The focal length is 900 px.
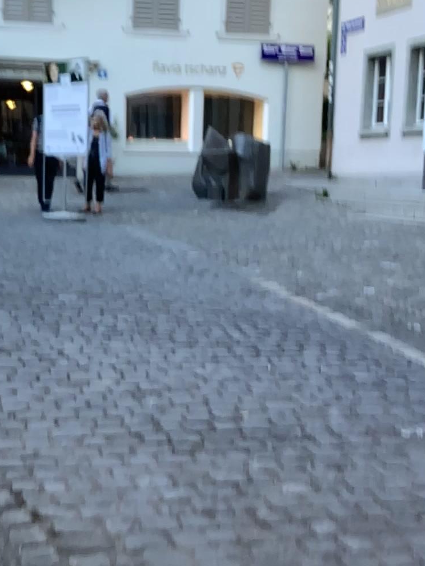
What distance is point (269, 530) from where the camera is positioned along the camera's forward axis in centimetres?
308

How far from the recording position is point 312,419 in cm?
438

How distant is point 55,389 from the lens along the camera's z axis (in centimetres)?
448

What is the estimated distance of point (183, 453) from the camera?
3.79 metres

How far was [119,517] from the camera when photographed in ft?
10.1

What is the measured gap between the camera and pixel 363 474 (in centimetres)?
370
